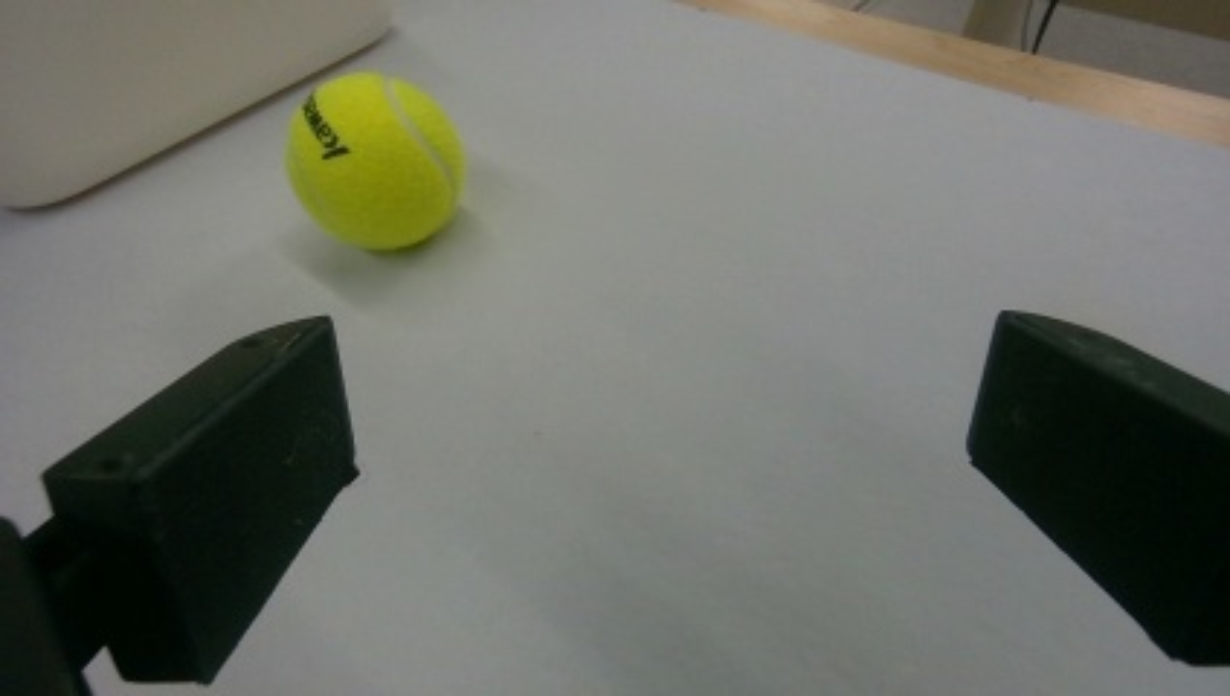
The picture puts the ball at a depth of 220 mm.
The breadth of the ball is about 63 mm.
